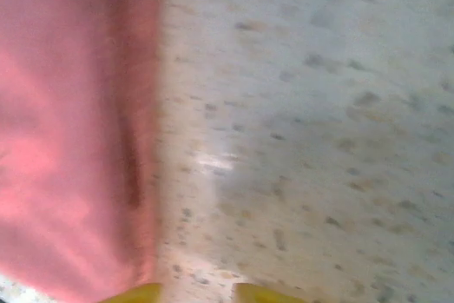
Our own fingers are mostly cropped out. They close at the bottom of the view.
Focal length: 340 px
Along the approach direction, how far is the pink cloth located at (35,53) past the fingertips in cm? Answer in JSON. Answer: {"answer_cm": 4}
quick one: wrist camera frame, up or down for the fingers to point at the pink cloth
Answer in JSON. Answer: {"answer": "up"}
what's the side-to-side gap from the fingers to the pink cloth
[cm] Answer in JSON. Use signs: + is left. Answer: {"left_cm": 5}
